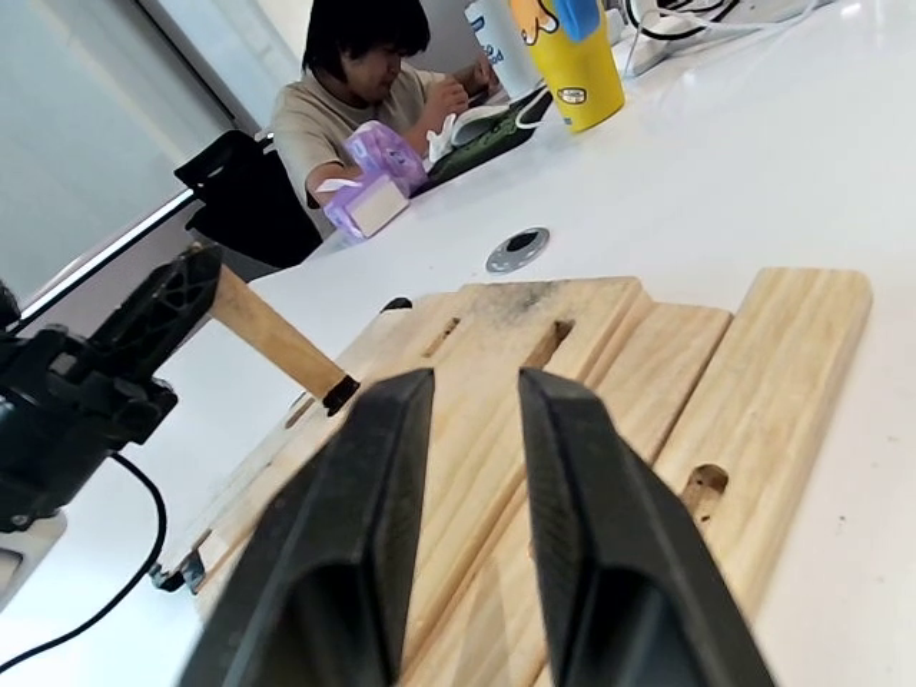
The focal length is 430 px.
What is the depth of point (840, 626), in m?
0.109
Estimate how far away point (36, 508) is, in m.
0.181
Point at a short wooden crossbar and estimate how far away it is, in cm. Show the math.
Position in the image: (272, 331)
Edges: (264, 357), (291, 325)
Apparent span = √((291 - 264)² + (357 - 325)²) = 42 px
Actual span ≈ 2.4 cm
Distance from the camera = focal length × actual span / apparent span = 430 × 2.4 / 42 = 24.6 cm
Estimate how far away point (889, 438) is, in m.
0.131
